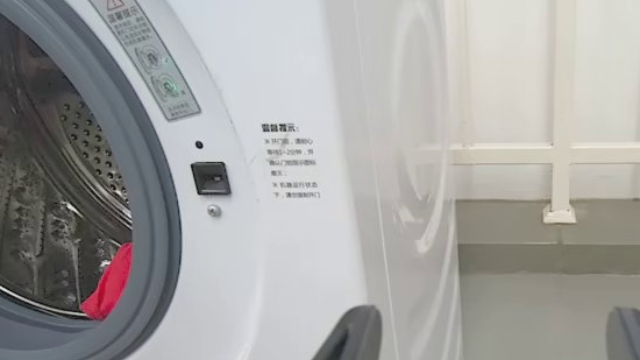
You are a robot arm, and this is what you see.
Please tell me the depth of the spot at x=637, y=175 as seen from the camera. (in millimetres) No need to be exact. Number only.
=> 1094
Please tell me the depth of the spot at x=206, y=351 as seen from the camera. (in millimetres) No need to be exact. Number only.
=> 441
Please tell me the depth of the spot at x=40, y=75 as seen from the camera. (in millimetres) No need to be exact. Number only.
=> 822
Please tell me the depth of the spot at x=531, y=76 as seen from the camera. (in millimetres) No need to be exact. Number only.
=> 1039
